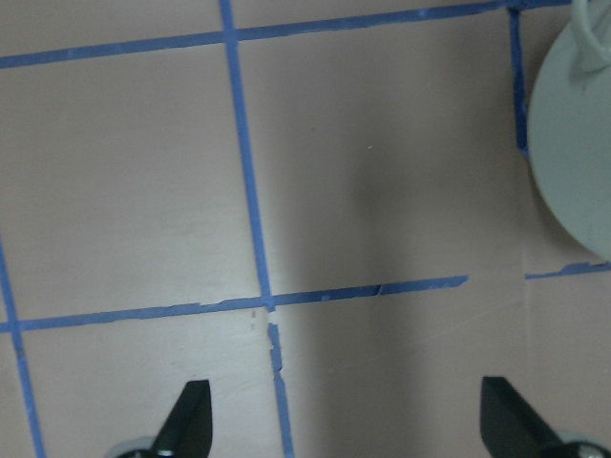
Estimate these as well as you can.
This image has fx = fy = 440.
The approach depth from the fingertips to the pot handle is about 17.9 centimeters.
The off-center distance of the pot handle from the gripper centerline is 19.4 centimeters to the right.
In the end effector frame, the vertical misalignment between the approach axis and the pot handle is 16.4 centimeters up.
